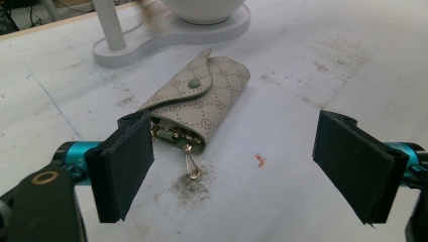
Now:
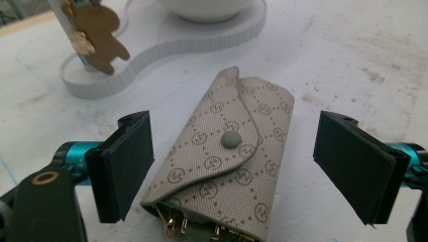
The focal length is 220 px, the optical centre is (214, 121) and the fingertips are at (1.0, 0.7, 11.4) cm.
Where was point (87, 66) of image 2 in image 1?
[111, 44]
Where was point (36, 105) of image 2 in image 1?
[73, 69]
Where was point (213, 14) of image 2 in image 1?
[206, 17]
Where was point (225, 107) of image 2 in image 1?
[196, 69]
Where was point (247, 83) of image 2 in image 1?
[216, 58]
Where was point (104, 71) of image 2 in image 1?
[122, 49]
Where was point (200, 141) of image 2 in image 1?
[175, 85]
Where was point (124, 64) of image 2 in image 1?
[136, 45]
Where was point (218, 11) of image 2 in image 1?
[210, 15]
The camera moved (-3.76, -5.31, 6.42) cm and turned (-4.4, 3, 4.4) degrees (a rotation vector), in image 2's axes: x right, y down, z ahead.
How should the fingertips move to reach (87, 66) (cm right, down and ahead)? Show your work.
Match in image 1: (111, 44)
Lens distortion: small
Without the rotation = (111, 44) rotated by (4.4, -3, -4.4) degrees = (87, 31)
Shift in y = 31 - 66 = -35 px
Pixels from centre = 31 - 121 = -90 px
Depth = (focal length × move down - pixels from centre × move ahead) / shift = (220 × (-5.31) - (-90) × 6.42) / (-35) = (-1168.2 - (-577.8)) / (-35) = -590.4 / (-35) = 16.9 cm
Right of the camera = (x - centre x) × depth / focal length = (87 - 214) × 16.9 / 220 = -9.8 cm
Down from the camera = (y - centre y) × depth / focal length = (66 - 121) × 16.9 / 220 = -4.2 cm
From the fingertips = (right, down, depth) - fingertips = (-9.8, -4.2, 16.9) - (1.0, 0.7, 11.4) = (-10.8, -4.9, 5.5) cm
Between the fingers? no
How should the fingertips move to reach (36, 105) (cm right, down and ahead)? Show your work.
Match in image 1: (73, 69)
Lens distortion: small
Without the rotation = (73, 69) rotated by (4.4, -3, -4.4) degrees = (49, 61)
Shift in y = 61 - 105 = -44 px
Pixels from centre = 61 - 121 = -60 px
Depth = (focal length × move down - pixels from centre × move ahead) / shift = (220 × (-5.31) - (-60) × 6.42) / (-44) = (-1168.2 - (-385.2)) / (-44) = -783 / (-44) = 17.8 cm
Right of the camera = (x - centre x) × depth / focal length = (36 - 214) × 17.8 / 220 = -14.4 cm
Down from the camera = (y - centre y) × depth / focal length = (105 - 121) × 17.8 / 220 = -1.3 cm
From the fingertips = (right, down, depth) - fingertips = (-14.4, -1.3, 17.8) - (1.0, 0.7, 11.4) = (-15.4, -2.0, 6.4) cm
Between the fingers? no
